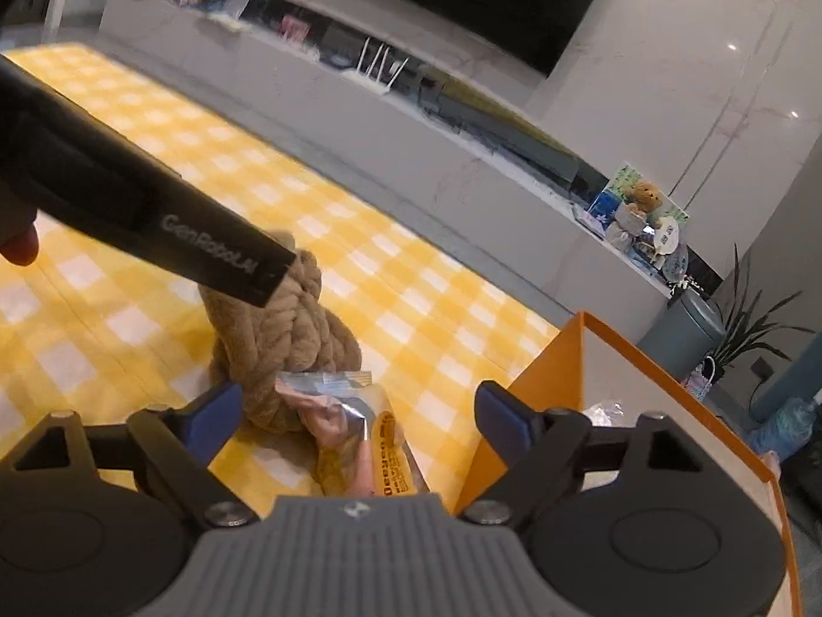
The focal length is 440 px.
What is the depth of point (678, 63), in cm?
120.6
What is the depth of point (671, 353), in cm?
124.7
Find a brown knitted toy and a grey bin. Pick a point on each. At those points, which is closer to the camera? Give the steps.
Brown knitted toy: at (293, 335), depth ≈ 23.0 cm
Grey bin: at (688, 329), depth ≈ 119.1 cm
Compare the depths: 23.0 < 119.1
Closer: brown knitted toy
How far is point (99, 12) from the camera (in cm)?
191.0
